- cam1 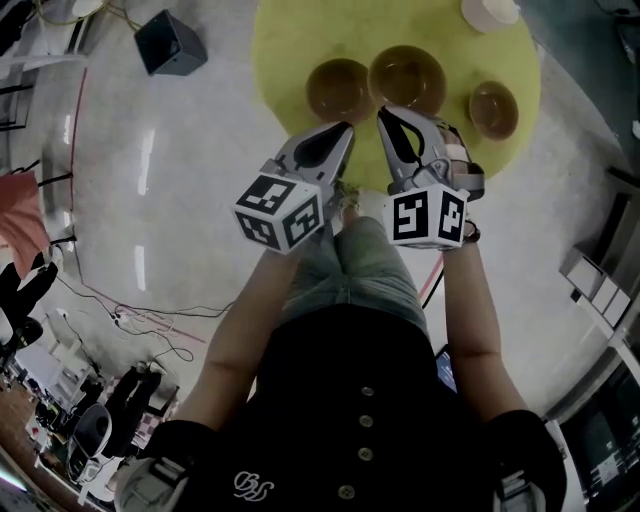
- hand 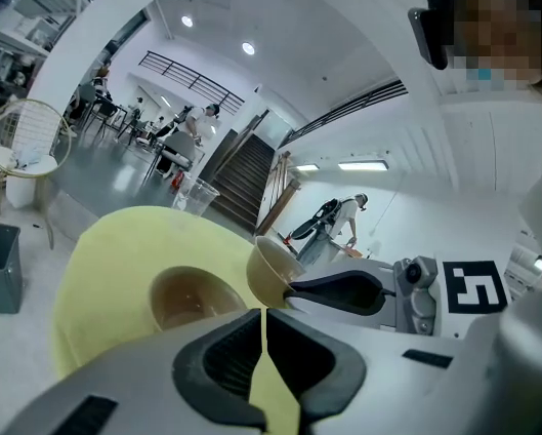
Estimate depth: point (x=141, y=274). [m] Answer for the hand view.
Roughly 0.16 m.
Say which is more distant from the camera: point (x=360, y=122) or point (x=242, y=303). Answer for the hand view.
Point (x=360, y=122).
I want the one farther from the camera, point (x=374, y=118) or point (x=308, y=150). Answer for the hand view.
Point (x=308, y=150).
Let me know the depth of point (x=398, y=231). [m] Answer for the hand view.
Roughly 1.97 m.
